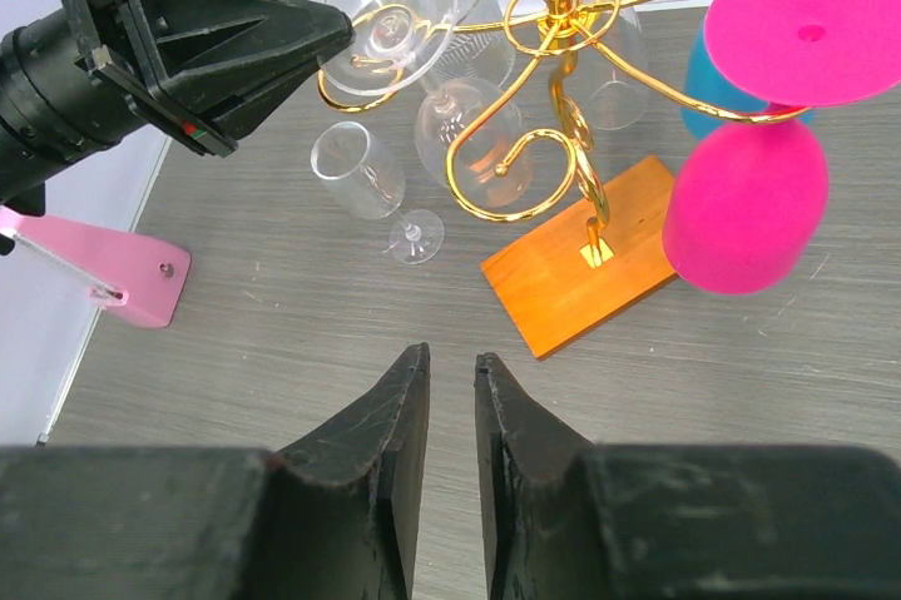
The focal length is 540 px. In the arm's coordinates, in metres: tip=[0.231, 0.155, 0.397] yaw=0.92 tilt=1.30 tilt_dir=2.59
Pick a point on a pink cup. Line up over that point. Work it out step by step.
Pink cup: at (751, 193)
Where the gripper would land: (598, 478)
Gap right in the image ≈ 0.112 m
Gap up in the image ≈ 0.109 m
Image right, in the arm's axes = (cos(yaw), sin(yaw)) = (cos(0.92), sin(0.92)) = (0.606, 0.796)
Image up, in the arm's axes = (-sin(yaw), cos(yaw)) = (-0.796, 0.606)
Move = gap right × image right + gap up × image up = 0.112 × (0.606, 0.796) + 0.109 × (-0.796, 0.606) = (-0.019, 0.155) m
Target = tip + move = (0.231, 0.155) + (-0.019, 0.155) = (0.212, 0.310) m
Distance to move = √((-0.019)² + 0.155²) = 0.156 m
Lined up already (within 0.02 m)? 0.156 ≥ 0.02, so no
